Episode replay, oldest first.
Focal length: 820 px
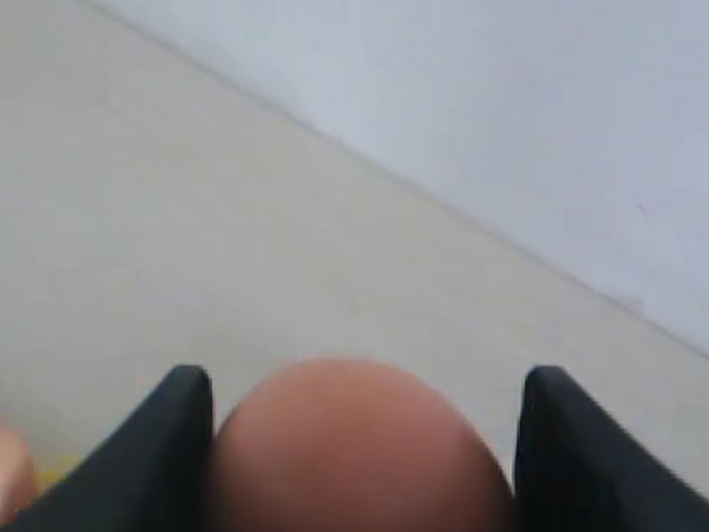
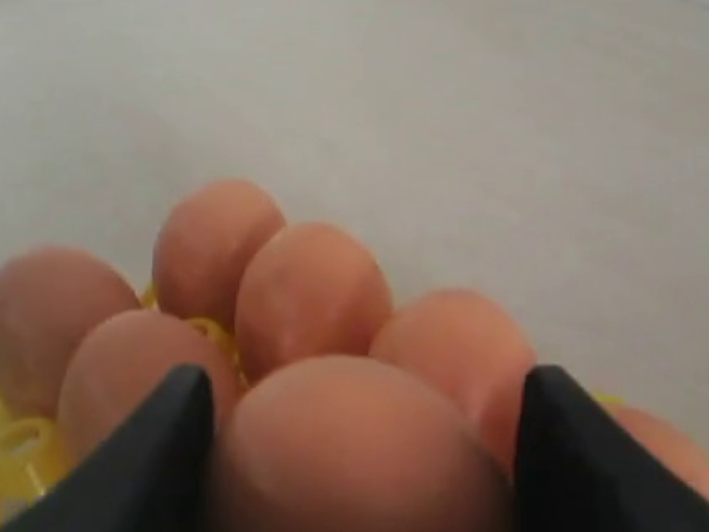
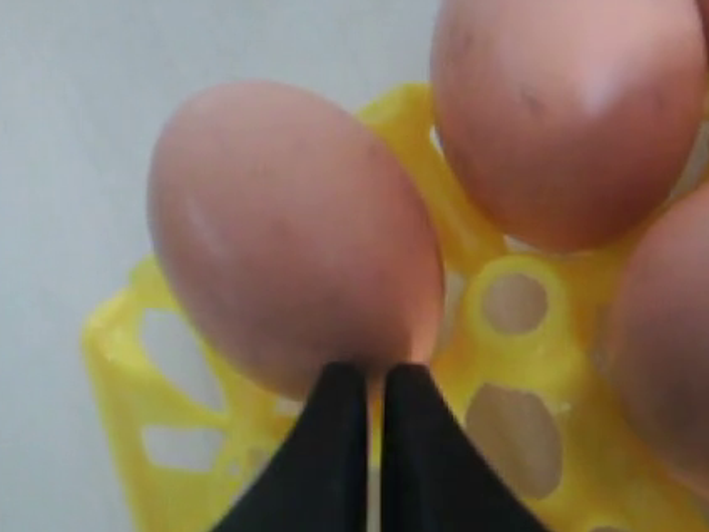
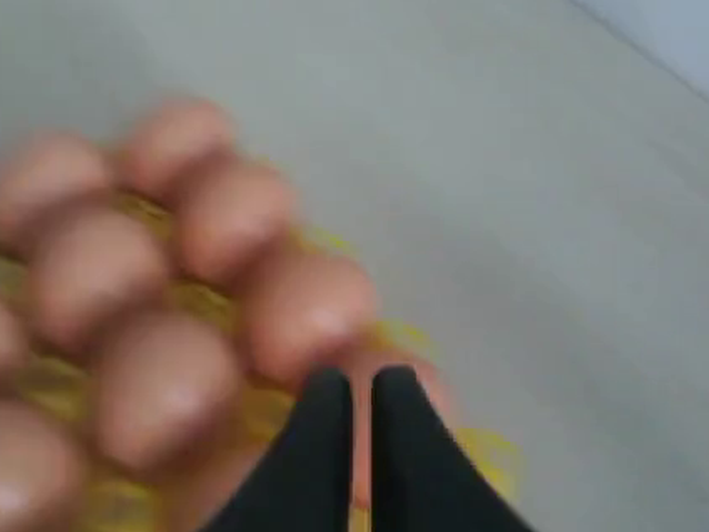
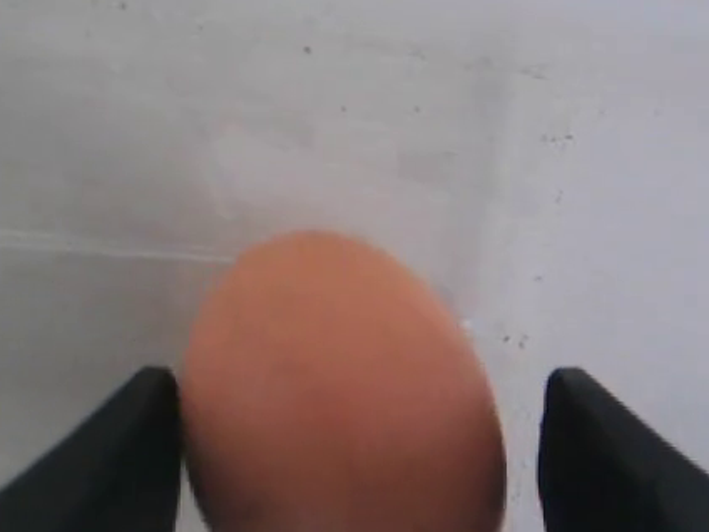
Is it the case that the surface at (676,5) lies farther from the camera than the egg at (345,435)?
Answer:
Yes.
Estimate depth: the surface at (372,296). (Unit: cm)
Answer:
Its depth is about 10.8 cm.
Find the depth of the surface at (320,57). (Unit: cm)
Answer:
The depth is 13.4 cm.
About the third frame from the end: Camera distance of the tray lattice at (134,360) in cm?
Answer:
Somewhere near 16.1 cm.
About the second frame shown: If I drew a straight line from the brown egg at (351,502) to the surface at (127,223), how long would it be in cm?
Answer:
29.9 cm or so.
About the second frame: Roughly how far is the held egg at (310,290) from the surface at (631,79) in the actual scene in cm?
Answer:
Somewhere around 26.4 cm.
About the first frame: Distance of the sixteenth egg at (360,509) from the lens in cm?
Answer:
Maybe 9.3 cm.
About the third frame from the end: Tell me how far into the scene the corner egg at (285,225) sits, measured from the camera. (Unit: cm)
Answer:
The corner egg at (285,225) sits about 11.1 cm away.
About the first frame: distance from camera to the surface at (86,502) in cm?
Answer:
Looks like 8.5 cm.
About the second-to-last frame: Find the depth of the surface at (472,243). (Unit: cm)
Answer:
Somewhere near 35.9 cm.
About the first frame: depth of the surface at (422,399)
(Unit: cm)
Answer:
10.6 cm or so.
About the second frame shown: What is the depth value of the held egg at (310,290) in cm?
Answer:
The depth is 20.0 cm.
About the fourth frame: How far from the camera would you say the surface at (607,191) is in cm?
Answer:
The camera is 38.9 cm from the surface at (607,191).
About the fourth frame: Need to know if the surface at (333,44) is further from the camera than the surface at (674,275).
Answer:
Yes.
